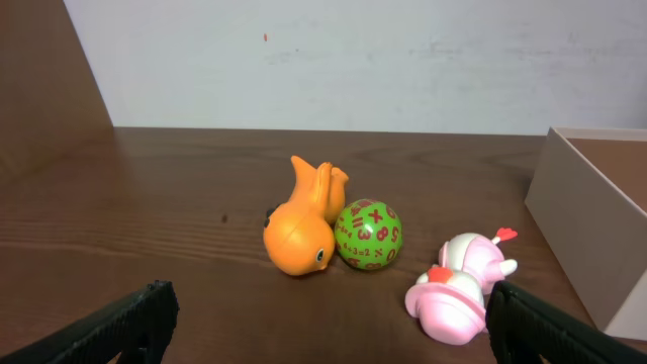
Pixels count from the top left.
Input: Say left or right: where is the gripper relative to the green ball in the picture?
Output: left
Input: If the orange toy at column 297, row 234 stays put, which way does the pink-and-white toy at column 443, row 299 go to reach it, right or left?
Output: left
Input: For the pink-and-white toy at column 443, row 299 to reach the green ball, which vertical direction in the image does it need to move?
Output: up
Input: Picture-wise, is the pink-and-white toy at column 443, row 299 up or down from the orange toy at column 297, row 234?
Output: down
